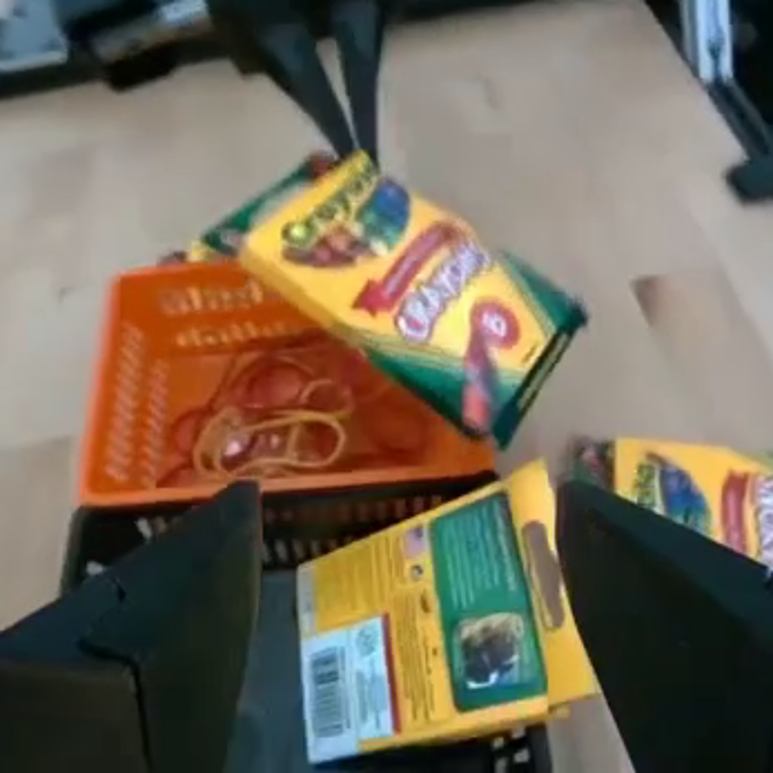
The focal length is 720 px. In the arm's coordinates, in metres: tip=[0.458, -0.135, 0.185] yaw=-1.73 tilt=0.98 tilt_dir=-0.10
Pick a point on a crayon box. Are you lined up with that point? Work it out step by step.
Crayon box: at (435, 618)
Where the gripper would land, going straight down: (416, 708)
Gap right in the image ≈ 0.008 m
Gap up in the image ≈ 0.027 m
Image right, in the arm's axes = (cos(yaw), sin(yaw)) = (cos(-1.73), sin(-1.73)) = (-0.159, -0.987)
Image up, in the arm's axes = (-sin(yaw), cos(yaw)) = (0.987, -0.159)
Move = gap right · image right + gap up · image up = 0.008 · (-0.159, -0.987) + 0.027 · (0.987, -0.159) = (0.025, -0.012) m
Target = tip + move = (0.458, -0.135) + (0.025, -0.012) = (0.483, -0.147) m
Length of the move = √(0.025² + (-0.012)²) = 0.028 m
Lined up (within 0.02 m)? 0.028 ≥ 0.02, so no
